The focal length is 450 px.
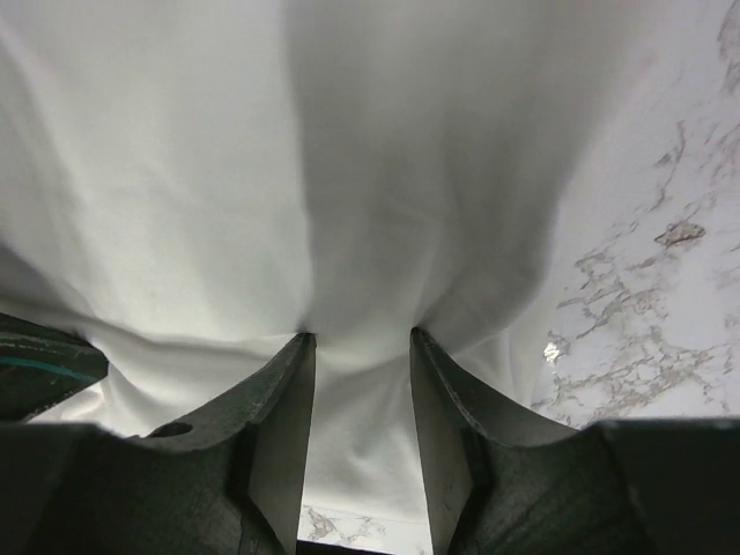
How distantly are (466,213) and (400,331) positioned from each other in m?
0.048

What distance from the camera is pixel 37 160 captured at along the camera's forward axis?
0.128m

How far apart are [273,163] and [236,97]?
0.019m

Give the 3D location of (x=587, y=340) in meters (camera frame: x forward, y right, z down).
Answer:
(0.158, 0.077, 0.022)

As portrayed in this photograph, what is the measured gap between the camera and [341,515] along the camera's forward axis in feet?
0.792

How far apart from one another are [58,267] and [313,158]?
95 millimetres

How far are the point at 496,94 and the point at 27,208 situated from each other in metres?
0.140

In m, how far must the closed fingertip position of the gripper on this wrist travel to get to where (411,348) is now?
0.016

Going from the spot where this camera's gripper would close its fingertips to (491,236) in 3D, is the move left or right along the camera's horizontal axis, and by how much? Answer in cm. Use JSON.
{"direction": "right", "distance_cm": 3.8}

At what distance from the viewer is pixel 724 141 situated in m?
0.116

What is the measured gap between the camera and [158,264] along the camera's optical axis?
146 millimetres

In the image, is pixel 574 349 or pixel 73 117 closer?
pixel 73 117

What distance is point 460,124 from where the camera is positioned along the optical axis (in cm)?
11.7

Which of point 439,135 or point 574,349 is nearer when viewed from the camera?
point 439,135

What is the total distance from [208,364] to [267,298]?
0.129 feet

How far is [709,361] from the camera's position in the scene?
0.521 ft

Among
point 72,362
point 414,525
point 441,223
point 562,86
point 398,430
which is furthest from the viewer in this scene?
point 414,525

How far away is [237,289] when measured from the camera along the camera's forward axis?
0.150 meters

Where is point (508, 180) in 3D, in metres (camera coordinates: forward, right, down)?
(0.123, 0.038, -0.027)

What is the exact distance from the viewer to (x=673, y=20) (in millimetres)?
102

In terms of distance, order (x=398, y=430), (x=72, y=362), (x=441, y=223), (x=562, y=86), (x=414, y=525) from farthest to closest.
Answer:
(x=414, y=525)
(x=398, y=430)
(x=72, y=362)
(x=441, y=223)
(x=562, y=86)

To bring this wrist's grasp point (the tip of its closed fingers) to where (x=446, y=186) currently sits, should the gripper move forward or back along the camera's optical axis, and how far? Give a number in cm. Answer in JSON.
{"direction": "back", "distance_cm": 2.2}

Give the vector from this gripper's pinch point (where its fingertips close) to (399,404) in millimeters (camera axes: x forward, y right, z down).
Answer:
(27, 14, 28)

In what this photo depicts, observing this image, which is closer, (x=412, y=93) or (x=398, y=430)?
(x=412, y=93)

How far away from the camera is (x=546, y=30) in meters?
0.103

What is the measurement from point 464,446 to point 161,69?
0.113 metres

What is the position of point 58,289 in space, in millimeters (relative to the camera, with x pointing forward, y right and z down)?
(153, -105, 4)
